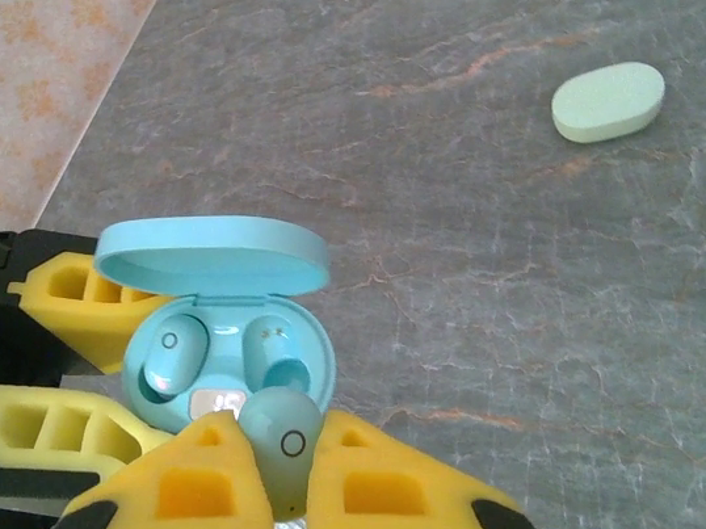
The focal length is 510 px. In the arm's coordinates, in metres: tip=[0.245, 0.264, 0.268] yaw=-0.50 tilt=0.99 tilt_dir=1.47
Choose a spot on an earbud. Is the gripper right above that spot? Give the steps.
Earbud: pixel (173, 362)
Where the gripper would land: (517, 466)
Gap right in the image: about -0.046 m
Gap up in the image: about 0.022 m
Image right, in the arm's axes = (cos(yaw), sin(yaw)) = (cos(-0.50), sin(-0.50)) = (0.878, -0.479)
Image up, in the arm's axes = (-sin(yaw), cos(yaw)) = (0.479, 0.878)
Move = gap right * image right + gap up * image up = -0.046 * (0.878, -0.479) + 0.022 * (0.479, 0.878) = (-0.030, 0.041) m
Target = tip + move = (0.245, 0.264) + (-0.030, 0.041) = (0.215, 0.305) m
Length of the move = sqrt((-0.030)^2 + 0.041^2) = 0.051 m
Lined up (within 0.02 m)? 0.051 >= 0.02, so no
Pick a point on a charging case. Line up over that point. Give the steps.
Charging case: pixel (231, 339)
Where the gripper would land: (517, 466)
Gap right in the image: about -0.034 m
Gap up in the image: about 0.028 m
Image right, in the arm's axes = (cos(yaw), sin(yaw)) = (cos(-0.50), sin(-0.50)) = (0.878, -0.479)
Image up, in the arm's axes = (-sin(yaw), cos(yaw)) = (0.479, 0.878)
Move = gap right * image right + gap up * image up = -0.034 * (0.878, -0.479) + 0.028 * (0.479, 0.878) = (-0.016, 0.041) m
Target = tip + move = (0.245, 0.264) + (-0.016, 0.041) = (0.229, 0.305) m
Length of the move = sqrt((-0.016)^2 + 0.041^2) = 0.044 m
Lined up already (within 0.02 m)? 0.044 >= 0.02, so no
